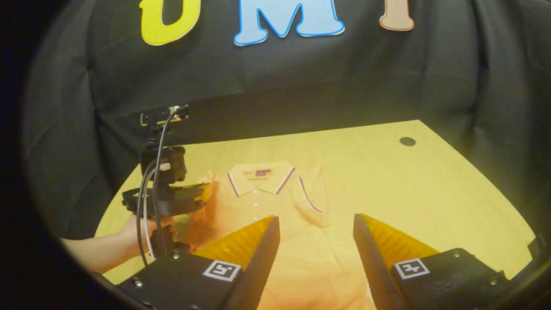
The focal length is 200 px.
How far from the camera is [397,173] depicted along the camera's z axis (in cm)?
42.0

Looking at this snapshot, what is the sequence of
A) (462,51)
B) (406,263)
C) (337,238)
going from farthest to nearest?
1. (462,51)
2. (337,238)
3. (406,263)

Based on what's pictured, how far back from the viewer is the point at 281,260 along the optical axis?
305 millimetres

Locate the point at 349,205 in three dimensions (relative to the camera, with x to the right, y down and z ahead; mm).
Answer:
(152, 125, 383)

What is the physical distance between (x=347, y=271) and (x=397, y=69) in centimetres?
67.7

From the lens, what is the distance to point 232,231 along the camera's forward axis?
0.370m

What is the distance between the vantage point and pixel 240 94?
612 mm

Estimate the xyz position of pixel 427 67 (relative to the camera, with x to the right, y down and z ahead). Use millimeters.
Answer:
(531, -350, 472)

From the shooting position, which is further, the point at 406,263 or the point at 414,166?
the point at 414,166

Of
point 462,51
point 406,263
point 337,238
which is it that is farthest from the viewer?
point 462,51

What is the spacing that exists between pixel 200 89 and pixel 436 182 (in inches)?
30.66

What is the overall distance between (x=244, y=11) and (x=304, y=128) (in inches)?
19.71

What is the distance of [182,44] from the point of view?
520 mm

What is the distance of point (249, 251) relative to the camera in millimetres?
104

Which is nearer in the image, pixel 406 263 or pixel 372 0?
pixel 406 263

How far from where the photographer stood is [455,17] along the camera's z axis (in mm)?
292

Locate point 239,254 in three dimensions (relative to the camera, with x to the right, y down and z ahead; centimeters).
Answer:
(-2.4, 6.6, 10.0)

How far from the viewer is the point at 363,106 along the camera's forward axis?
60.2 cm

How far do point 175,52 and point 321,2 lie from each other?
1.728ft

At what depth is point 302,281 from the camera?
0.261 metres

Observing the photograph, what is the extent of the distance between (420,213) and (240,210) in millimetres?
387

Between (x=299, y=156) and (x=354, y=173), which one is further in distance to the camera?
(x=299, y=156)

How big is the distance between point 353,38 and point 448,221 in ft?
2.065
